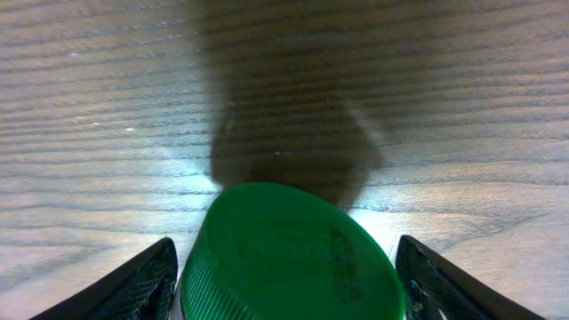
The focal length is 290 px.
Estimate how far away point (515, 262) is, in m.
0.13
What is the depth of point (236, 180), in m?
0.12
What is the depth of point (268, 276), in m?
0.08
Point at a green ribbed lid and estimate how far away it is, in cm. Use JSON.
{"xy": [287, 262], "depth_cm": 8.4}
